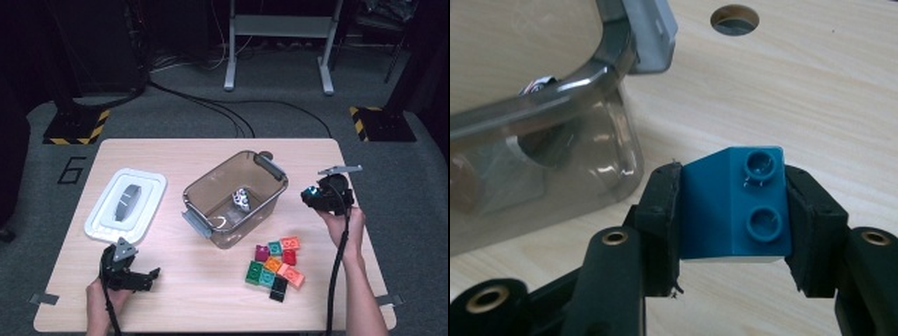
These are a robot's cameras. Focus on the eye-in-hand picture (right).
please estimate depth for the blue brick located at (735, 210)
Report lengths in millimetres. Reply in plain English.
The distance between the lens and the blue brick located at (735, 210) is 80 mm.
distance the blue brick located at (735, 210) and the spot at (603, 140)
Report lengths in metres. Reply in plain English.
distance from the blue brick located at (735, 210) to the spot at (603, 140) is roughly 0.190 m
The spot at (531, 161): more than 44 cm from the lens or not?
no
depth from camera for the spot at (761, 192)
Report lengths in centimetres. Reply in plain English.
Seen from the camera, the spot at (761, 192) lies at a depth of 8.1 cm.
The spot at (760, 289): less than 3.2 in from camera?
no
